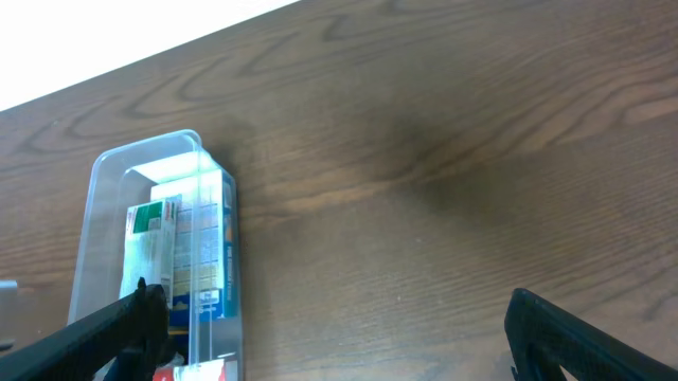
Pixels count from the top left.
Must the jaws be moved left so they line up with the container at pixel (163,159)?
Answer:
yep
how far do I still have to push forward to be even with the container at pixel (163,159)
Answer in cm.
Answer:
29.8 cm along the approach axis.
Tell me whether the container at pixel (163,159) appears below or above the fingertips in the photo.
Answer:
The container at pixel (163,159) appears above the fingertips in the photo.
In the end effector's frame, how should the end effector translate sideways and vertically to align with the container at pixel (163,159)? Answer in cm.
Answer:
The gripper should go 19.9 cm left and 6.1 cm down.
